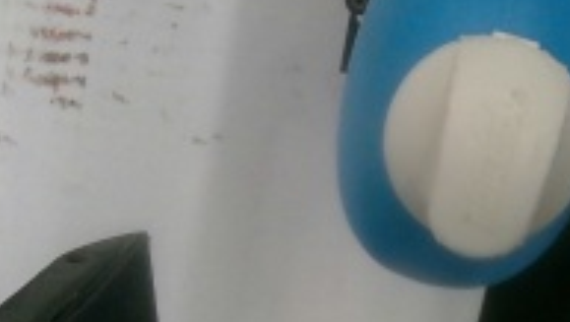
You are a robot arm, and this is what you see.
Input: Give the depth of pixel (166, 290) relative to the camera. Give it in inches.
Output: 14.8
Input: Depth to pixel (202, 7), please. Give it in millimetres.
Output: 369
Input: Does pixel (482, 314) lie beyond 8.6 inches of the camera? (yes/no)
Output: Yes.
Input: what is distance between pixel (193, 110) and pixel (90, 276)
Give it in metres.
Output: 0.290
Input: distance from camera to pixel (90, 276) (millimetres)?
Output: 86
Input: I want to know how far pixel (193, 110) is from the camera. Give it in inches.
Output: 14.6
